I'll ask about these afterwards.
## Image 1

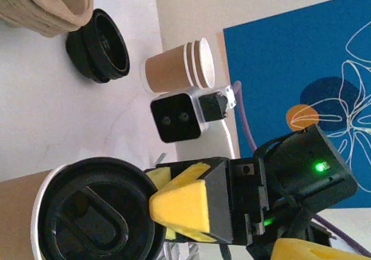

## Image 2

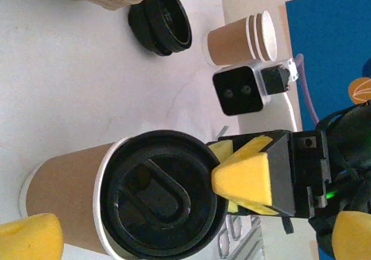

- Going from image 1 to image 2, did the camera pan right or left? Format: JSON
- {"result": "left"}
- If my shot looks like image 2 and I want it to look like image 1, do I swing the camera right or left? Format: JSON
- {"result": "right"}
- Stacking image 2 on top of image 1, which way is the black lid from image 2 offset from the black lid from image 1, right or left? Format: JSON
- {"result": "right"}
